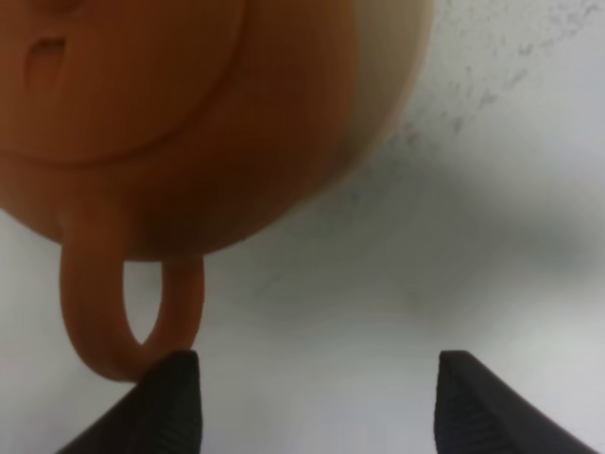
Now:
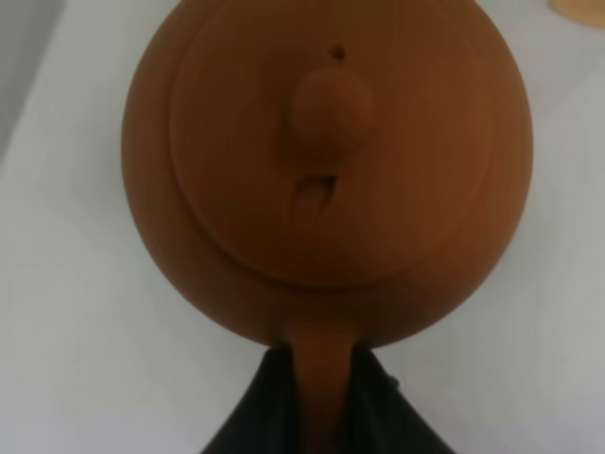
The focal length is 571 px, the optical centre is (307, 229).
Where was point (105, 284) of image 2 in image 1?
out of view
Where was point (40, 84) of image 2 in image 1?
out of view
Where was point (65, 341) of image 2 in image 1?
out of view
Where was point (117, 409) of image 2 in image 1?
out of view
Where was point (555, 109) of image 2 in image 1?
out of view
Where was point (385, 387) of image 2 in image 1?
on the gripper
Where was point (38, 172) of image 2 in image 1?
out of view
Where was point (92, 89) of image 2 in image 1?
out of view
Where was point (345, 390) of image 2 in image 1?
on the gripper
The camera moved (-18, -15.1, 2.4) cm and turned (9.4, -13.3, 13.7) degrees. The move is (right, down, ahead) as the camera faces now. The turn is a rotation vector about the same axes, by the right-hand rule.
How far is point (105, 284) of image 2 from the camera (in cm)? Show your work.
Match in image 1: out of view, so can't triangulate
Depth ~ 27.5 cm
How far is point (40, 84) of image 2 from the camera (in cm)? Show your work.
Match in image 1: out of view, so can't triangulate
Depth ~ 29.2 cm
